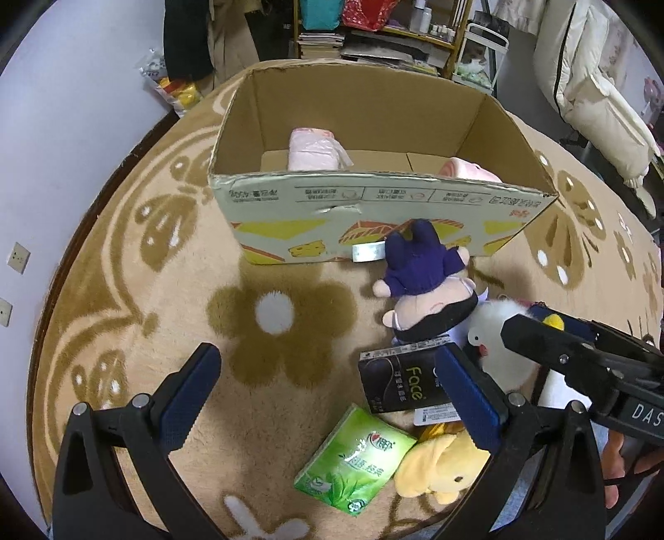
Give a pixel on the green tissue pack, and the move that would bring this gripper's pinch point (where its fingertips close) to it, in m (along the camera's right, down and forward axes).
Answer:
(353,461), offset (0.016, 0.086, -0.001)

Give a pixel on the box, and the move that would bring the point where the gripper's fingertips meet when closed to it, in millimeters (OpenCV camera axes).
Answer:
(373, 199), offset (25, -73, 2)

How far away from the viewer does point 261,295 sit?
19.8cm

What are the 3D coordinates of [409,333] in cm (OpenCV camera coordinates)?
(5.5, 4.2, 16.4)

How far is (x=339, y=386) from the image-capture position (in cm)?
17.3

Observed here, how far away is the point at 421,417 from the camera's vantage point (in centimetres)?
15.0

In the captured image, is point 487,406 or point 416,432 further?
point 416,432

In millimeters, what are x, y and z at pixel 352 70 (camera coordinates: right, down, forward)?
(21, -175, 172)

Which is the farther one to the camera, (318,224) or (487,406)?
(318,224)

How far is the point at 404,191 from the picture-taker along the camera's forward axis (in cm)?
12.7

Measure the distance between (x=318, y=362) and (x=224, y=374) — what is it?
0.234ft

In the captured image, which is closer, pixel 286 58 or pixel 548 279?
pixel 548 279

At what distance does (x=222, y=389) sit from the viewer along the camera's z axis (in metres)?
0.163

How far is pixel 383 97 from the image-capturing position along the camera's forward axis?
0.653ft

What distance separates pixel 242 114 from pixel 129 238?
19.0cm

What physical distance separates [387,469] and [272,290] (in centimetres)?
16.0

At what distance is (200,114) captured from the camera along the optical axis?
329 mm

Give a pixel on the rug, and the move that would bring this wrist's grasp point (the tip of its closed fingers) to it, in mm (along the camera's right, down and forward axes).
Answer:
[124,266], offset (-217, -41, 78)

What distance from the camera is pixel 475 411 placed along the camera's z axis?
0.221 feet

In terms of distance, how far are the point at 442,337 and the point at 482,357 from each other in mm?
32
